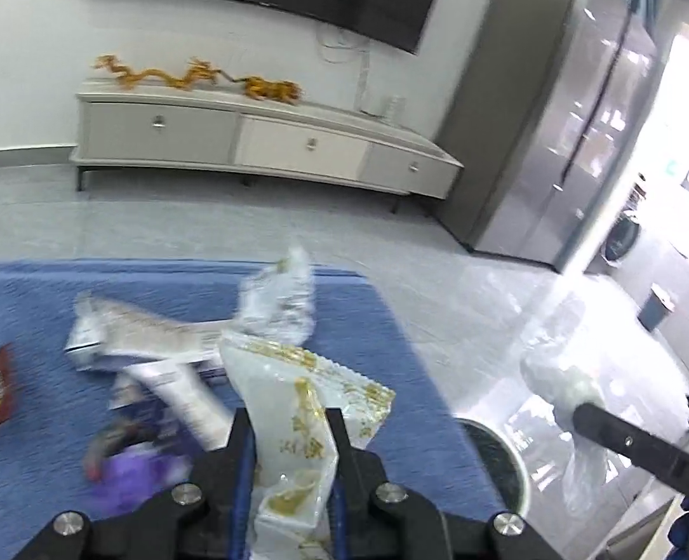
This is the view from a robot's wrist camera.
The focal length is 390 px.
camera depth of the spot at pixel column 550, row 99 (metres)	1.51
pixel of the low TV cabinet	column 263, row 144
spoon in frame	No
pixel of the purple scrap	column 140, row 471
crumpled white bag position in the image	column 282, row 296
